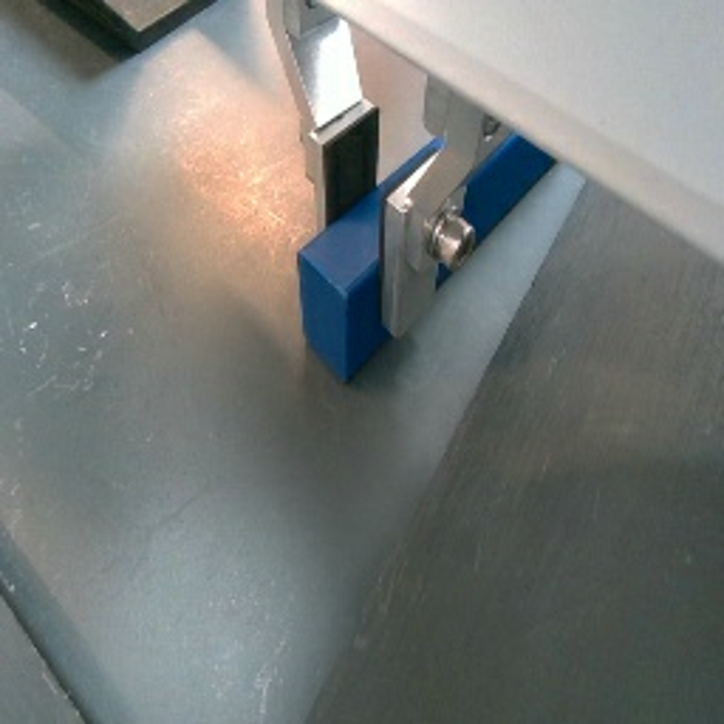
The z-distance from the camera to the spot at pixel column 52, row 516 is 4.9 inches.
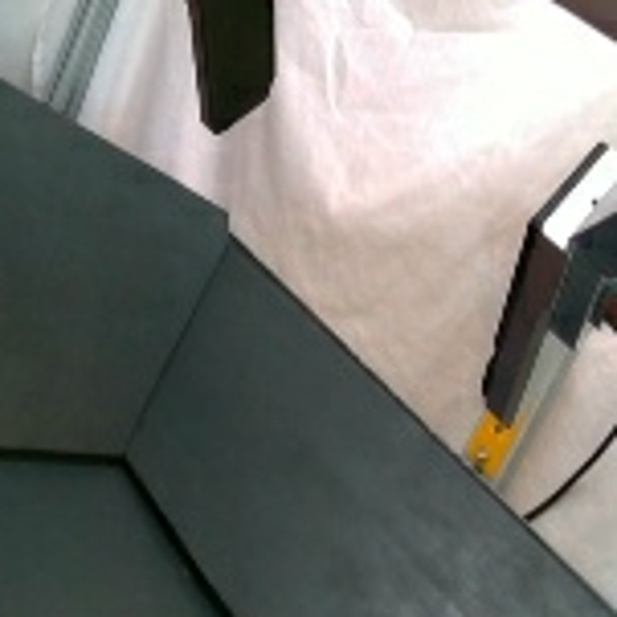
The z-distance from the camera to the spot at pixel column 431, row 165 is 25.9 inches.
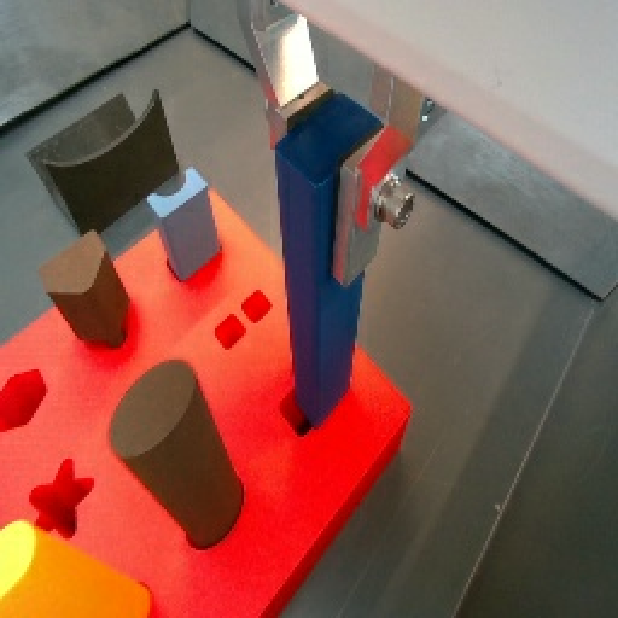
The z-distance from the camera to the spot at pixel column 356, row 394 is 9.7 inches.
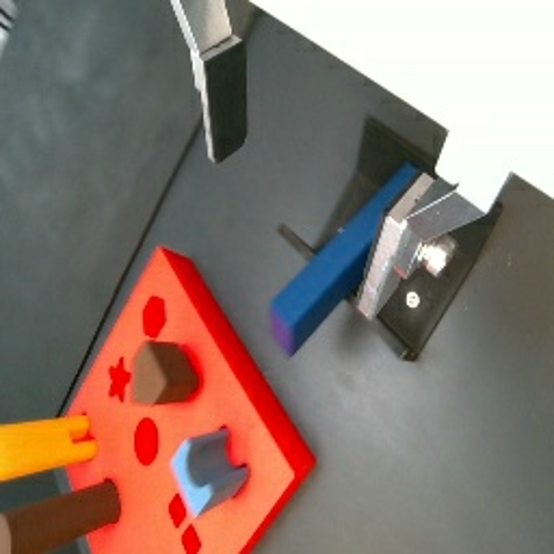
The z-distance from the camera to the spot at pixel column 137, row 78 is 15.9 inches.
